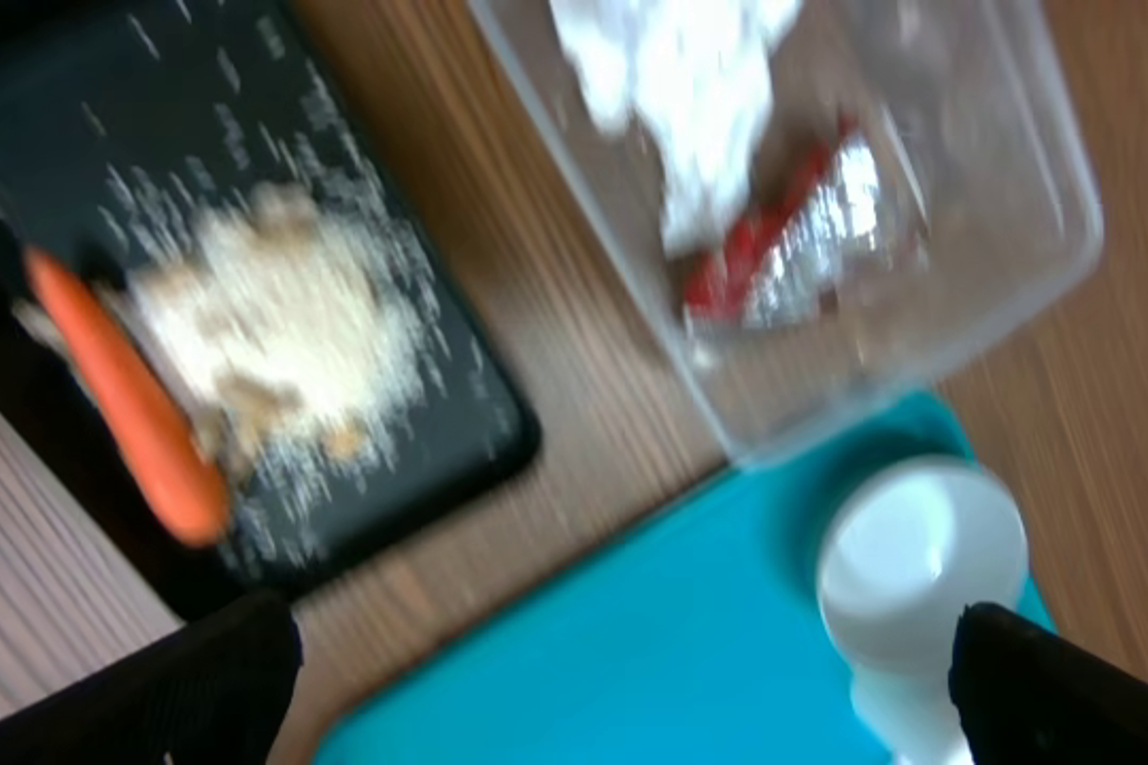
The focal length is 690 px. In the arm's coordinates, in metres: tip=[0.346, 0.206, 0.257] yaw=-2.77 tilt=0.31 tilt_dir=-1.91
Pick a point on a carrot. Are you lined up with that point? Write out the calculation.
Carrot: pixel (137, 404)
Spot straight below the gripper: (516, 337)
Error right in the picture ≈ -0.166 m
Error up in the picture ≈ -0.023 m
Picture right, in the arm's axes = (cos(yaw), sin(yaw)) = (cos(-2.77), sin(-2.77)) = (-0.932, -0.363)
Picture up, in the arm's axes = (-sin(yaw), cos(yaw)) = (0.363, -0.932)
Move = error right · picture right + error up · picture up = -0.166 · (-0.932, -0.363) + (-0.023) · (0.363, -0.932) = (0.146, 0.082) m
Target = tip + move = (0.346, 0.206) + (0.146, 0.082) = (0.492, 0.288) m
Length of the move = √(0.146² + 0.082²) = 0.167 m
Lined up (within 0.02 m)? 0.167 ≥ 0.02, so no
